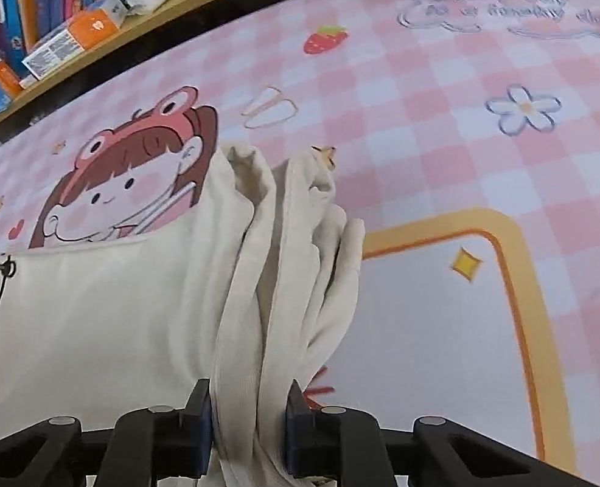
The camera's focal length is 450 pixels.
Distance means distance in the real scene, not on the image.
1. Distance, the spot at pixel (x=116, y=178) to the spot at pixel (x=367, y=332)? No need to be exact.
Roughly 10 inches.
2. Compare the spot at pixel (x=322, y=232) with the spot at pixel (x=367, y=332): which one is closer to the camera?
The spot at pixel (x=322, y=232).
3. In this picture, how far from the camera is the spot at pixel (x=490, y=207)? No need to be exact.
Roughly 8 inches.
